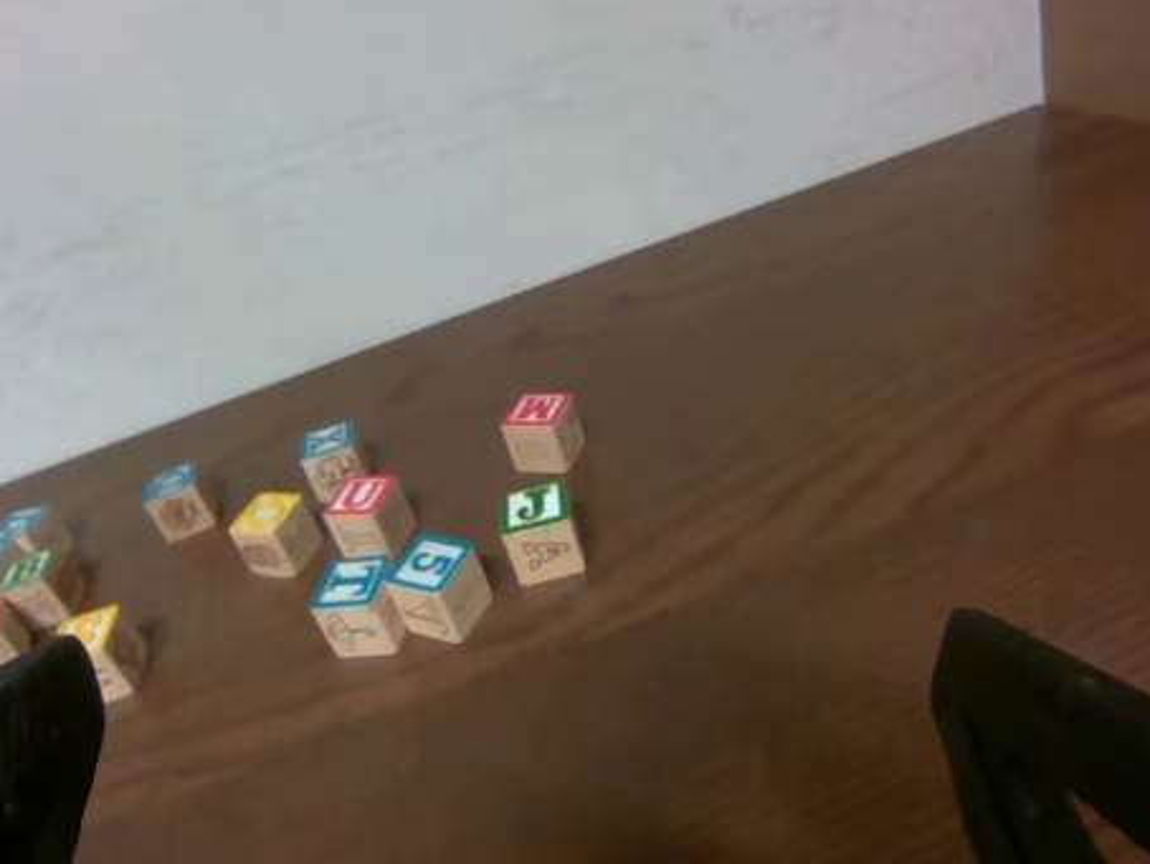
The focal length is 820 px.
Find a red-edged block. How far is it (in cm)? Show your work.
Pixel: (543, 432)
Opposite edges: (505, 433), (583, 433)
Span in the image = 583 − 505 = 78 px
Real span ≈ 4.1 cm
Depth = focal length × real span ÷ span in the image = 820 × 4.1 ÷ 78 = 43.1 cm
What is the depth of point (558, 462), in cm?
41.9
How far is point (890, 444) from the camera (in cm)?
36.6
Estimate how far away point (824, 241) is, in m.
0.555
